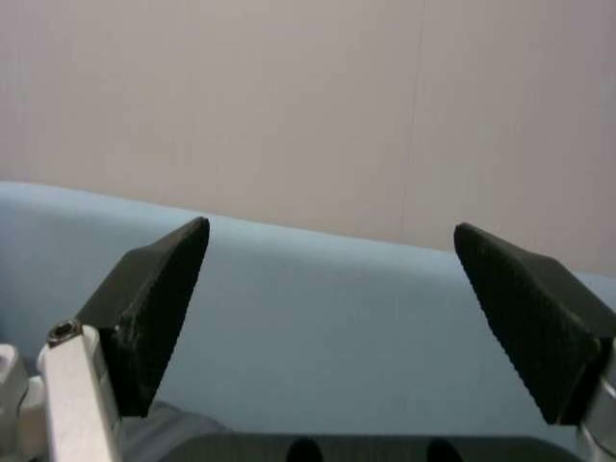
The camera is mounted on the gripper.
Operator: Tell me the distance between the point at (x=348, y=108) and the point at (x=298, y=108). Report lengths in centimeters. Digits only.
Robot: 7.7
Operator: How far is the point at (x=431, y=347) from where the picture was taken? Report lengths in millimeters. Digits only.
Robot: 338
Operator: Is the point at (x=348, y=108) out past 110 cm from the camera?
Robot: No
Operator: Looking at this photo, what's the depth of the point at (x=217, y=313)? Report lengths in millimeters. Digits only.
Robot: 398
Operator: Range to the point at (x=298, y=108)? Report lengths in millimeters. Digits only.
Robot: 482
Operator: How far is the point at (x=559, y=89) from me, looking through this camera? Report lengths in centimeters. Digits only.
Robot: 40.7
